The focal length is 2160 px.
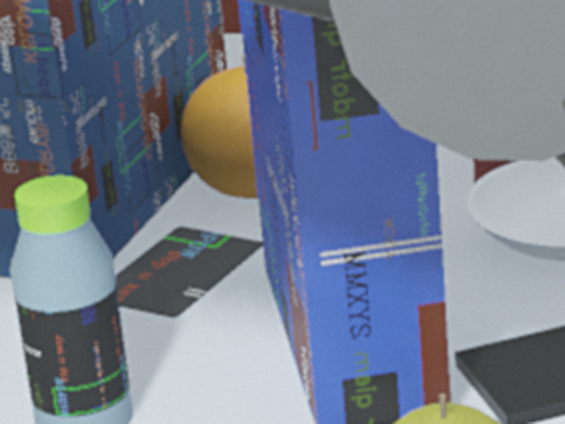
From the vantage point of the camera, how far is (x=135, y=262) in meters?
1.124

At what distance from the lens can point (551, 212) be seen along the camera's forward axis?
112.9 centimetres

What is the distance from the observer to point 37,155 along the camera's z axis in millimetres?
1078

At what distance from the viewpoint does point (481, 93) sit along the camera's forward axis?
0.627m

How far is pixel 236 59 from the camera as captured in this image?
1.364 metres

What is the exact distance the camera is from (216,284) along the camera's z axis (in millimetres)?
1095

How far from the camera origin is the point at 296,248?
936mm

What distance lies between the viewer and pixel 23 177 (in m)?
1.088
